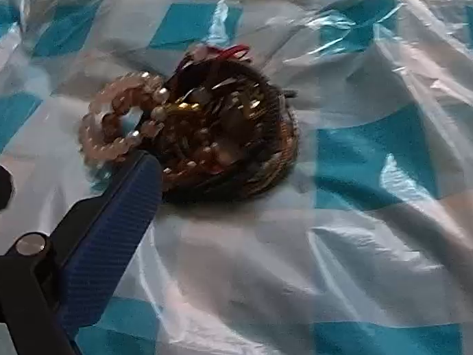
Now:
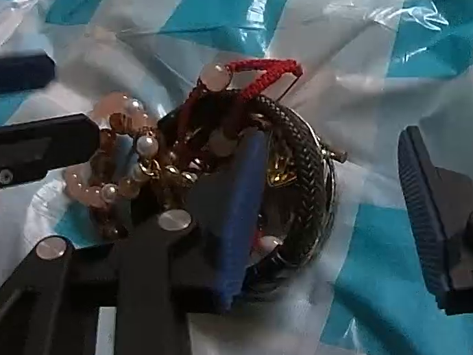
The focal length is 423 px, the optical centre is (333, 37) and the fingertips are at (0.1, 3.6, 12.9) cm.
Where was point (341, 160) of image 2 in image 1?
[298, 109]
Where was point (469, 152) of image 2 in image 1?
[382, 84]
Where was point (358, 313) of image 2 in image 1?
[337, 189]
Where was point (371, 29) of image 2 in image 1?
[302, 30]
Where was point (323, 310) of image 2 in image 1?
[311, 192]
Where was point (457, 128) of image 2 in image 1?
[371, 73]
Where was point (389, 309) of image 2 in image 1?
[358, 181]
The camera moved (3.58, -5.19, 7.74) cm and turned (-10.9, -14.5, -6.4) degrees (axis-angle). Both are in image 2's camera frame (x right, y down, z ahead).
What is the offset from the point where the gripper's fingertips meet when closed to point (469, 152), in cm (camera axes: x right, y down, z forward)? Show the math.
In image 1: (382, 84)
Lens distortion: noticeable, but triangulation still works here
Without the rotation = (382, 84) rotated by (10.9, 14.5, 6.4) degrees = (494, 15)
Parallax in y = 15 − 152 = -137 px
Pixels from centre = 15 − 37 = -22 px
Depth = (focal length × move down − pixels from centre × move ahead) / parallax = (423 × (-5.19) − (-22) × 7.74) / (-137) = (-2195.37 − (-170.28)) / (-137) = -2025.09 / (-137) = 14.8 cm
Right of the camera ≈ 5.1 cm
Down from the camera ≈ 4.3 cm
Offset = (right, down, depth) − fingertips = (5.1, 4.3, 14.8) − (0.1, 3.6, 12.9) = (5.0, 0.7, 1.9) cm
Between the fingers? no
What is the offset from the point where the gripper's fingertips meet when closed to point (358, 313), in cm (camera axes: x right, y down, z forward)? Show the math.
In image 1: (337, 189)
Lens distortion: too large to triangulate
Depth ≈ 11.3 cm
Right of the camera ≈ 0.8 cm
Down from the camera ≈ 8.7 cm
Offset = (right, down, depth) − fingertips = (0.8, 8.7, 11.3) − (0.1, 3.6, 12.9) = (0.7, 5.1, -1.6) cm
Between the fingers? no
